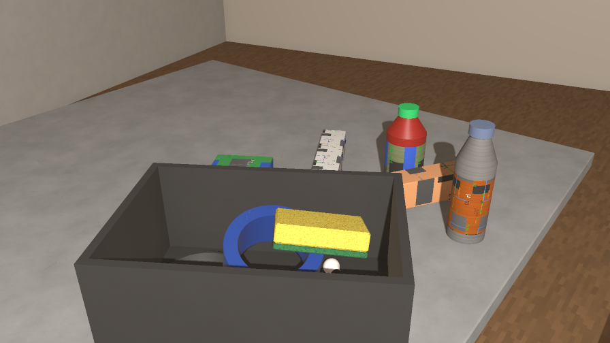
1. Does the sponge seen at (320, 233) fall at a range of less than 1000 millimetres from the camera? Return a boolean.
True
2. Distance from camera to the bottle seen at (405, 140) minus distance to the bulb seen at (331, 266): what is it (millimeters)? Just the number.
149
3. How much farther into the scene does the spot at (272, 81) lie than the spot at (19, 158) (millimeters)? Just the number.
361
